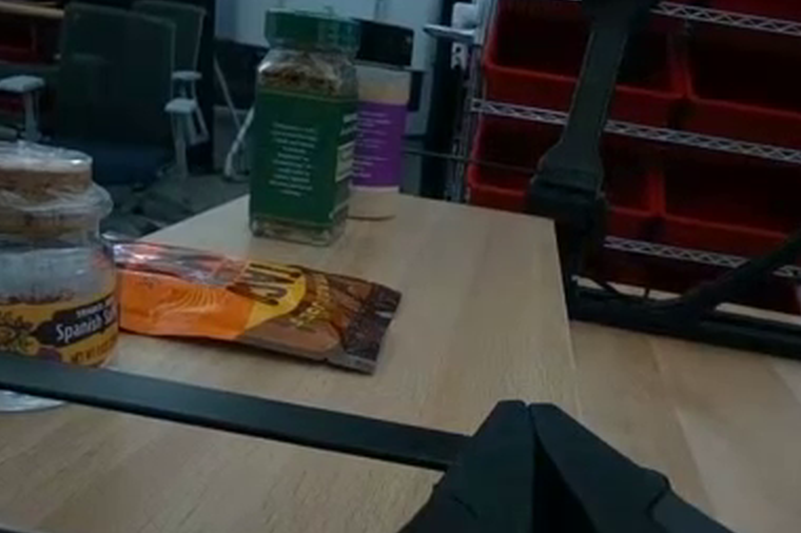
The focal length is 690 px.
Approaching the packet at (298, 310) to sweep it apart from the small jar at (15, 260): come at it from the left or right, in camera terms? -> left
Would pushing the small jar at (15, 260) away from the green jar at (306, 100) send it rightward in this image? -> no
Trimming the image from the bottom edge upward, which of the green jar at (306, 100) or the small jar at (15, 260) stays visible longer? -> the green jar
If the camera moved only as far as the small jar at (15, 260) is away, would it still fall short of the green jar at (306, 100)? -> yes
